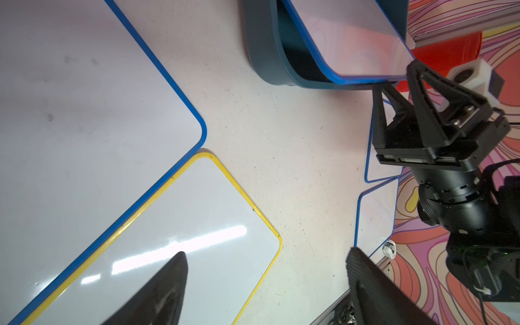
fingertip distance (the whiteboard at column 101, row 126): 16.4 cm.
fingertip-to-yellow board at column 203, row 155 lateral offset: Left: 6.5 cm.
